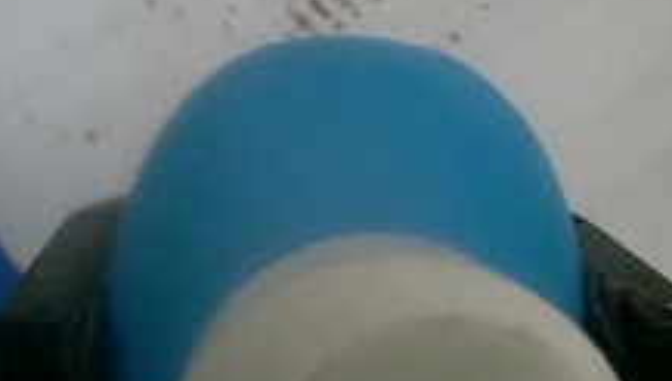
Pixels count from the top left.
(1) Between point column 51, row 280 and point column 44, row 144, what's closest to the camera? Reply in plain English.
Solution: Point column 51, row 280.
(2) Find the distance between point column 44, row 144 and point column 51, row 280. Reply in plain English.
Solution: Best guess: 28.7 centimetres.
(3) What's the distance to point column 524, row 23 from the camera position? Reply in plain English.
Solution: Depth: 36.4 centimetres.
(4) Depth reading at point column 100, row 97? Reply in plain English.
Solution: It's 34.0 centimetres away.
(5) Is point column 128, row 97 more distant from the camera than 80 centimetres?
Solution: no
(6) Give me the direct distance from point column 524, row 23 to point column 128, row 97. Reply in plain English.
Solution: My estimate is 21.0 centimetres.
